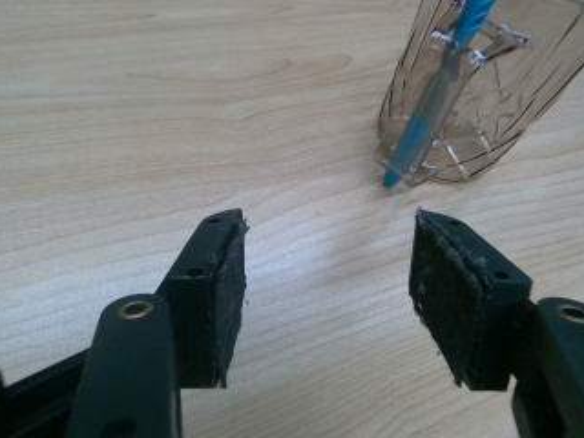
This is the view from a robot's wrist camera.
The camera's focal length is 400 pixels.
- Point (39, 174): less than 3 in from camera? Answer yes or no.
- no
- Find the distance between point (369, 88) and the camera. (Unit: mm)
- 251 mm
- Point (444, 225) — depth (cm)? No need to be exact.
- 9 cm
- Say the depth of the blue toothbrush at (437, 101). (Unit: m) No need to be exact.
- 0.14 m
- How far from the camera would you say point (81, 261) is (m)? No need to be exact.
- 0.16 m
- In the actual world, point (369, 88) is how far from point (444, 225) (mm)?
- 179 mm
